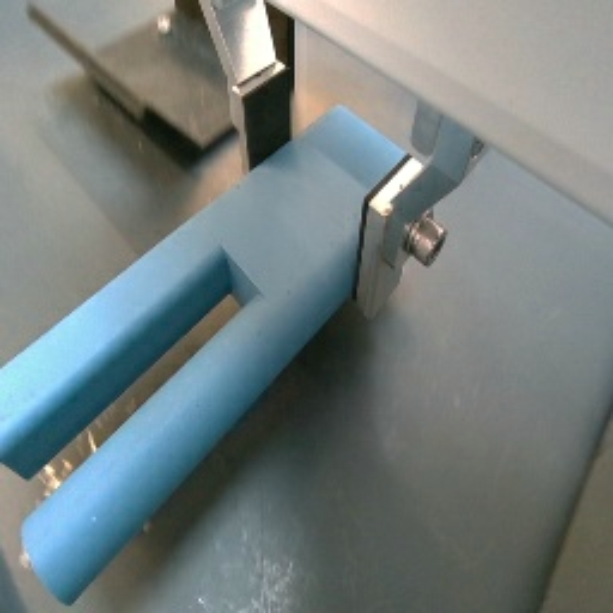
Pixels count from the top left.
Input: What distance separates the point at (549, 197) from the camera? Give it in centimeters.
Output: About 19.9 centimeters.
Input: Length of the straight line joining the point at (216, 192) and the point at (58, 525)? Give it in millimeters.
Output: About 138 millimeters.
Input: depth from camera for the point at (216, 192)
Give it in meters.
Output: About 0.200 meters.
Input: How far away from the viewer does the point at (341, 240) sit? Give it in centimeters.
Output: About 13.3 centimeters.
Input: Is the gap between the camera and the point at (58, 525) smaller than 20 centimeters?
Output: Yes.
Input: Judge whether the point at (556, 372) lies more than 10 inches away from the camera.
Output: No.
